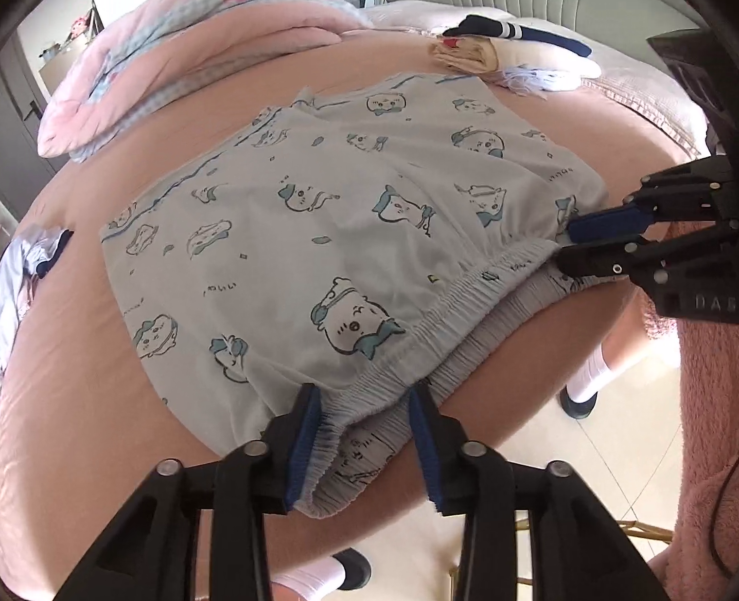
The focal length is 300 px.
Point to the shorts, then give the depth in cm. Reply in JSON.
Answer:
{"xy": [318, 234], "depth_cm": 16.9}

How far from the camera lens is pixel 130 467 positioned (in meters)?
0.118

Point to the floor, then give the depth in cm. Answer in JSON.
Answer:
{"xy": [586, 458], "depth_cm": 45.8}

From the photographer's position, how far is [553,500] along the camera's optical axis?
0.165ft

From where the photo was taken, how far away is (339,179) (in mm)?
195

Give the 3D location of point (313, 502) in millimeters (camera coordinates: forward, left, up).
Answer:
(98, 22, -79)

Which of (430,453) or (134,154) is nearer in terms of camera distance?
(430,453)

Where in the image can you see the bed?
(100, 370)

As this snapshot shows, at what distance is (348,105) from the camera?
0.267m

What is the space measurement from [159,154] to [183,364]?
0.406 m

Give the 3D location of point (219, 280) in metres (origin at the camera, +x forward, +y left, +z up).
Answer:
(0.166, 0.091, 0.013)

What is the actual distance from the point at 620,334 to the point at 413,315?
48.5cm

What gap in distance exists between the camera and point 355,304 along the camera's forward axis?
0.461 ft

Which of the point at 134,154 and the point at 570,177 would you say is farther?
the point at 134,154

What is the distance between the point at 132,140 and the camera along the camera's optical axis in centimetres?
45.8

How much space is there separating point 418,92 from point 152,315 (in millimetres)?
321

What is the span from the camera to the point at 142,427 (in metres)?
0.133

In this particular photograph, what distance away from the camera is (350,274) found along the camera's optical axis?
0.151 meters

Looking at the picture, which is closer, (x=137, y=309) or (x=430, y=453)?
(x=430, y=453)

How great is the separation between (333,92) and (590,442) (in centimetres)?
81.4
